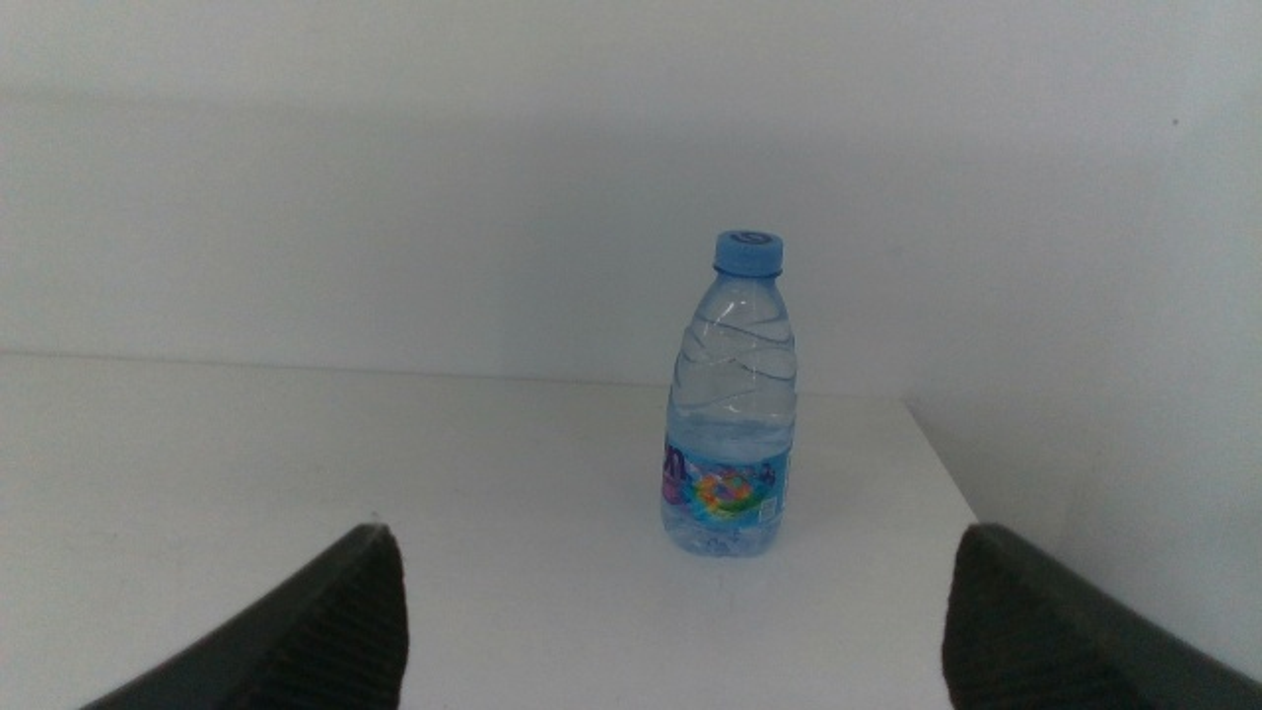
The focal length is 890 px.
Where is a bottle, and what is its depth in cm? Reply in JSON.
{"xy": [734, 397], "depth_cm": 43.5}
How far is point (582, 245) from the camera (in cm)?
62.2
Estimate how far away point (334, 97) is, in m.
0.579
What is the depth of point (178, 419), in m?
0.572
